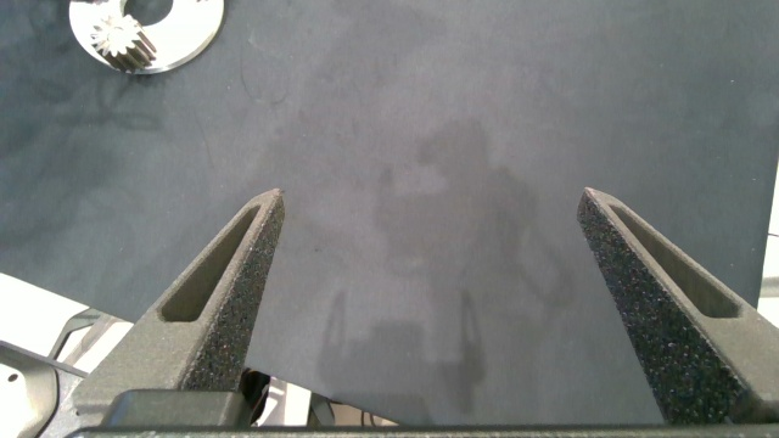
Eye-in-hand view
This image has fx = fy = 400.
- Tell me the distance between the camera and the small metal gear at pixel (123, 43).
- 0.343 m or so.
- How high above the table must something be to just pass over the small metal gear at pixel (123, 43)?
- It reaches 0.026 m.
